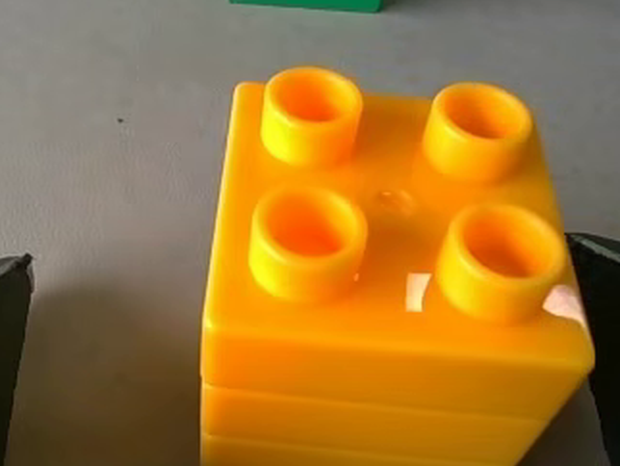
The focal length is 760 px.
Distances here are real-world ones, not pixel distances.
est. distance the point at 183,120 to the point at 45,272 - 37 millimeters
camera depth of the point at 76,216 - 112 millimeters
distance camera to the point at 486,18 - 156 millimeters
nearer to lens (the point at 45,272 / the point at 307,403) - the point at 307,403
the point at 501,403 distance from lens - 72 millimeters
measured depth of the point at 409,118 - 88 millimeters
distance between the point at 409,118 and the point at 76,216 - 54 millimeters
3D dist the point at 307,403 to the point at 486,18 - 107 millimeters
